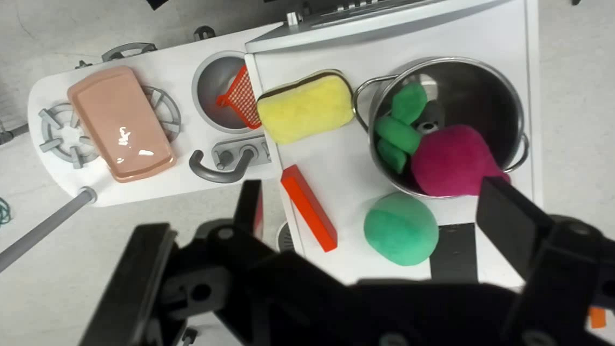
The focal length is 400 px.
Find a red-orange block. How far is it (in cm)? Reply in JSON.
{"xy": [309, 207], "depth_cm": 38.4}
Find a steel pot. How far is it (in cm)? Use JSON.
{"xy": [480, 92], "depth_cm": 32.9}
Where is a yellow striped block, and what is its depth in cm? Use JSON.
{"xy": [309, 108], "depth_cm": 33.2}
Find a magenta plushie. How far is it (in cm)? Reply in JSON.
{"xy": [450, 159], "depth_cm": 30.7}
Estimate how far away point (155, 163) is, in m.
0.807
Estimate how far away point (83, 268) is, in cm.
151.2
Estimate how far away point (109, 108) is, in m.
0.776
